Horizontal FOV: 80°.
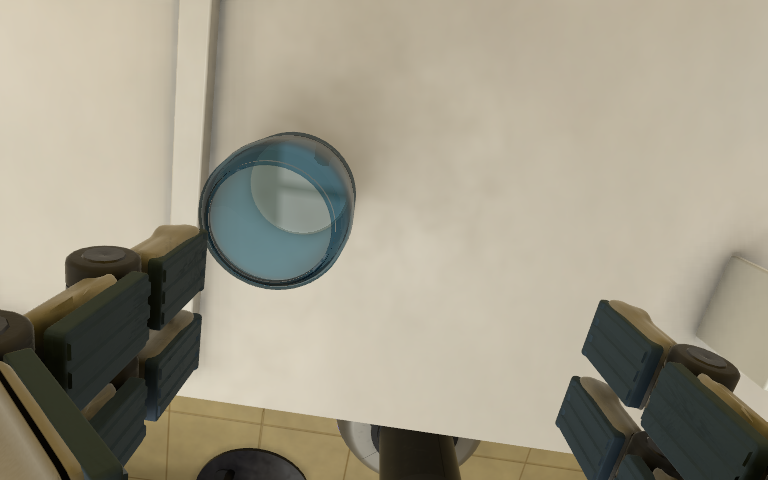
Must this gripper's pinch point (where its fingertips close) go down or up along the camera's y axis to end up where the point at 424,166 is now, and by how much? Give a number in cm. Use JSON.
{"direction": "up", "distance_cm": 8.2}

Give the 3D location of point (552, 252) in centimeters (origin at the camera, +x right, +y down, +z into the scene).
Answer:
(12.8, 1.0, 35.0)

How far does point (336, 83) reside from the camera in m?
0.310

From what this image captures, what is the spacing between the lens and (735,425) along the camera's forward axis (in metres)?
0.089

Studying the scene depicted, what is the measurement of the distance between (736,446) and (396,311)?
0.930 ft

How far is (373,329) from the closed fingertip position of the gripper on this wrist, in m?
0.228

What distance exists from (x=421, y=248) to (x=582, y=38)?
0.586 ft

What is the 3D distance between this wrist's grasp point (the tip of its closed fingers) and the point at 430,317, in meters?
0.225

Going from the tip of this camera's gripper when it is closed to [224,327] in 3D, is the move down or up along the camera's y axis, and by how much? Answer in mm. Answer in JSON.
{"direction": "down", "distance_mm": 41}

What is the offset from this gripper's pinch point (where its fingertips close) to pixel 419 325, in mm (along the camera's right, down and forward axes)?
(25, 39, 223)

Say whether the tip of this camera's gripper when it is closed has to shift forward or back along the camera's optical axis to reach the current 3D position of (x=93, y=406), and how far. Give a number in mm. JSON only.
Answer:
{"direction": "back", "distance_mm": 46}

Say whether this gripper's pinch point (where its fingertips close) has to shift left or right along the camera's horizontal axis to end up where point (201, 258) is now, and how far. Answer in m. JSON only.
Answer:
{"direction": "left", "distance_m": 0.056}

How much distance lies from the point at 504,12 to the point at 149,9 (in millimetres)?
228

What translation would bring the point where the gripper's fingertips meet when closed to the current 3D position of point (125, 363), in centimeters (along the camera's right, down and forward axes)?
(-5.9, -0.3, -4.6)

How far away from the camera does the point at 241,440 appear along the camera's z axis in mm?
1525

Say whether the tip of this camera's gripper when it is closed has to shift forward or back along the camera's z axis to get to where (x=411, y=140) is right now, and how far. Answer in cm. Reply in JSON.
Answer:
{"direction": "forward", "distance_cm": 17.6}

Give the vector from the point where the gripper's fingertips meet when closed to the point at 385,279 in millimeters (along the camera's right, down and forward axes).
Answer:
(-2, 1, 210)

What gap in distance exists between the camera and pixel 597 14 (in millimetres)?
297

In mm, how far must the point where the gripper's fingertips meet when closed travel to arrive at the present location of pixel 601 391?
66

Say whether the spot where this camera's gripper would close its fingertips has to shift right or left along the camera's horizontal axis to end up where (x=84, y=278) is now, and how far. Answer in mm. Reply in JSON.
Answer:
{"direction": "left", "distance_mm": 67}
